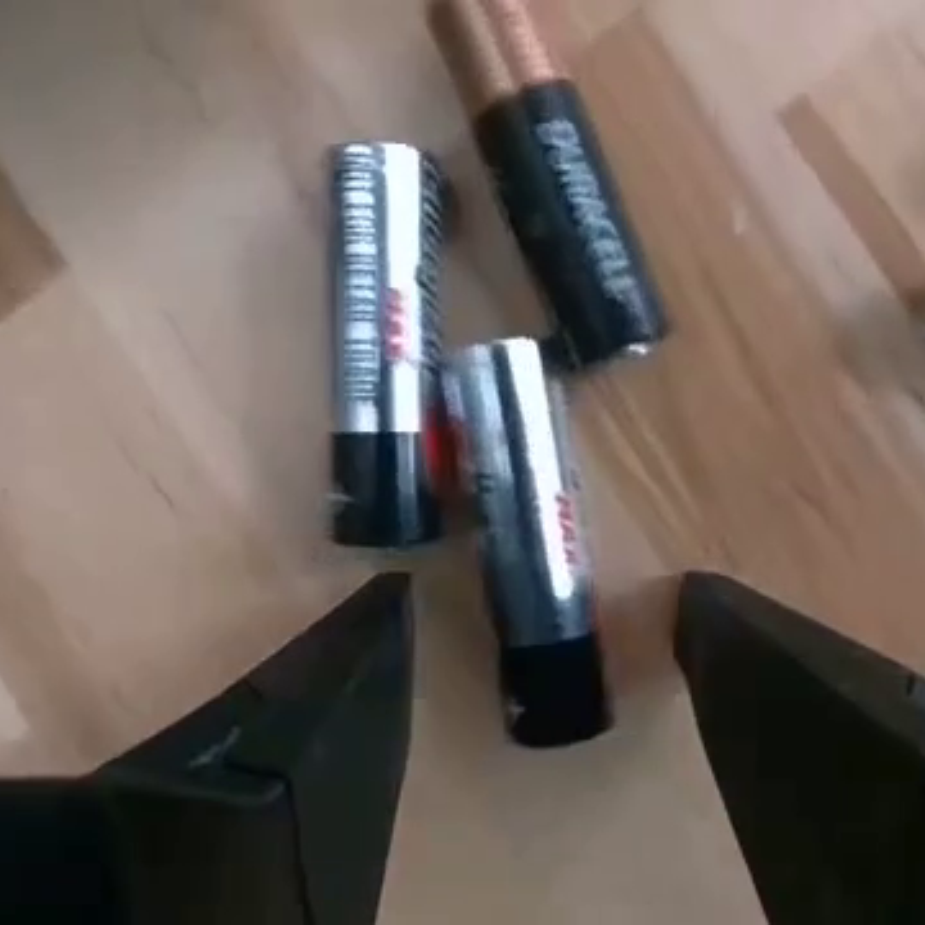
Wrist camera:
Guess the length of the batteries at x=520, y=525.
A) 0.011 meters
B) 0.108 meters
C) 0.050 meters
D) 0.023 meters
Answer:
C
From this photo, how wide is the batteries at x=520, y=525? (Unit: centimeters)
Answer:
1.3 centimeters
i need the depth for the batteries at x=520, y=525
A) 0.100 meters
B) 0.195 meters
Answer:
A
